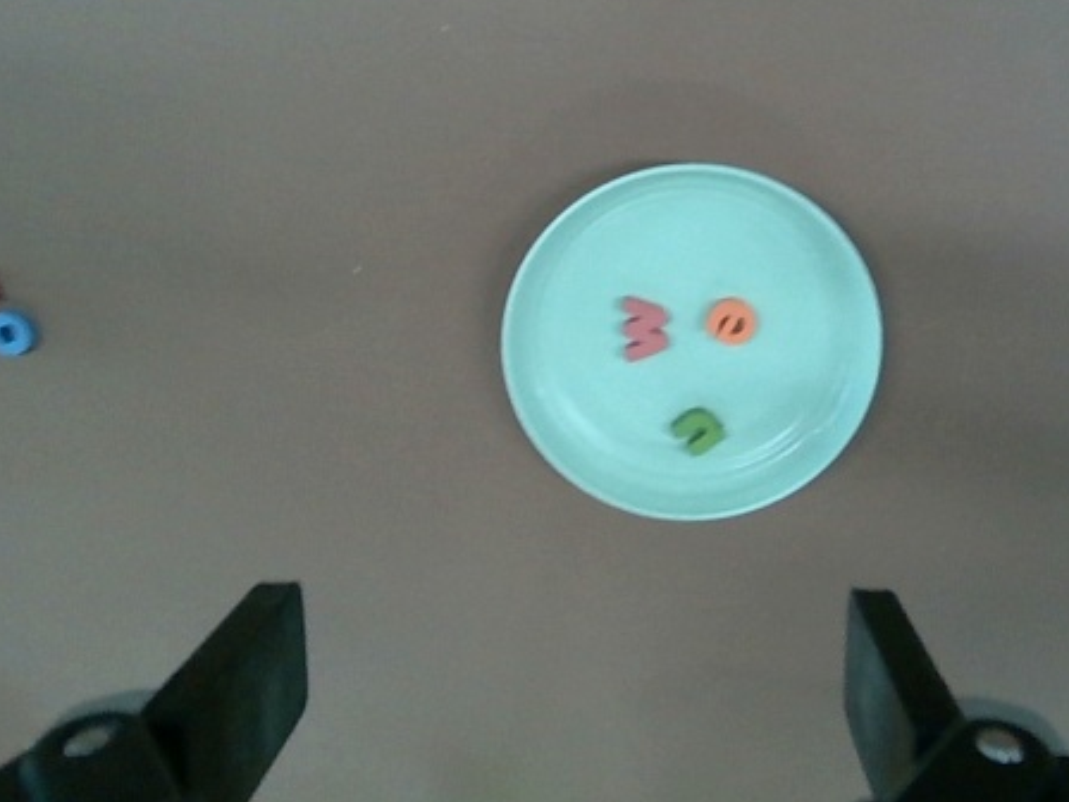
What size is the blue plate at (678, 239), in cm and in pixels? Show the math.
Real span ~ 19.8 cm
Edge pixels: (502, 342), (881, 342)
Apparent span = 881 - 502 = 379 px
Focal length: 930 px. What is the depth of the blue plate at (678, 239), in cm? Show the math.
Distance = focal length * real span / apparent span = 930 * 19.8 / 379 = 48.6 cm
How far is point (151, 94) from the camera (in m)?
0.48
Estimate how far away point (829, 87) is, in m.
0.47
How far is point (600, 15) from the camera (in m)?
0.46
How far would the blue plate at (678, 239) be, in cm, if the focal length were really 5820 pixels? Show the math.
Distance = focal length * real span / apparent span = 5820 * 19.8 / 379 = 304.1 cm
